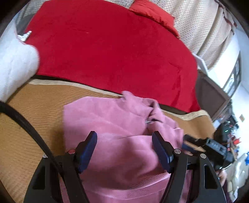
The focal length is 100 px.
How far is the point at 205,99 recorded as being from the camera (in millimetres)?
777

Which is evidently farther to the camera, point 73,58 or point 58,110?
point 73,58

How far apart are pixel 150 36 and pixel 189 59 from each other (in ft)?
1.06

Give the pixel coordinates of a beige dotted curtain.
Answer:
(202, 28)

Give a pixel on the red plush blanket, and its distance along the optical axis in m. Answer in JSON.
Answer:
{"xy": [109, 47], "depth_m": 0.373}

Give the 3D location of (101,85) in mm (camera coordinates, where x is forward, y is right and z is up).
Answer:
(427, -107, 100)

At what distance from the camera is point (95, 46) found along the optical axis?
360 mm

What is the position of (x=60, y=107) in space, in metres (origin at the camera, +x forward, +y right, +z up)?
(0.233, -0.186, -0.001)

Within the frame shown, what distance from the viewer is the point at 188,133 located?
46.5 cm

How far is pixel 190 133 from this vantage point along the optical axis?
1.567 ft

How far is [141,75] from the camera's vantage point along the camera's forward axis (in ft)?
1.47

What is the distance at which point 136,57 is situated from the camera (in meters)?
0.41

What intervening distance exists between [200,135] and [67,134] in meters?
0.77

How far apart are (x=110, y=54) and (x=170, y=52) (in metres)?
0.31

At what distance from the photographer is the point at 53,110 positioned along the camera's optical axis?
215mm

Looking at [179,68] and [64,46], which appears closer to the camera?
[64,46]

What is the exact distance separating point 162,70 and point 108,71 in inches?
10.81

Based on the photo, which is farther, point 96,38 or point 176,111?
point 176,111

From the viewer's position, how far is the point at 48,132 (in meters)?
0.17
